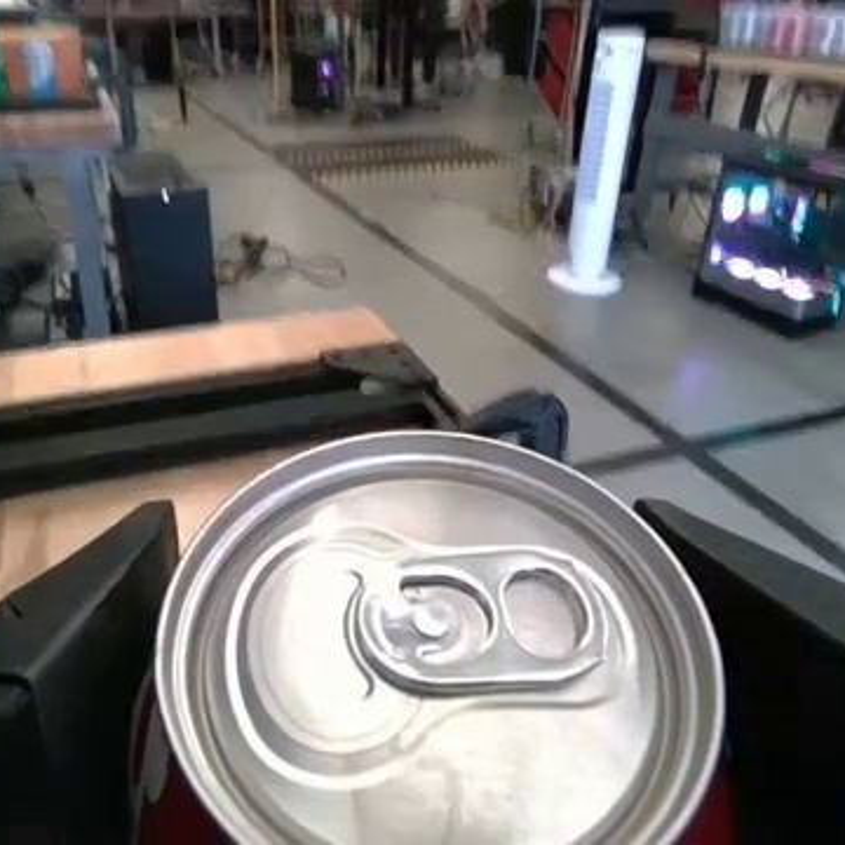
Q1. In this picture, how far from the camera is the silver can at column 437, row 667 in cm? Digits only.
A1. 6.9

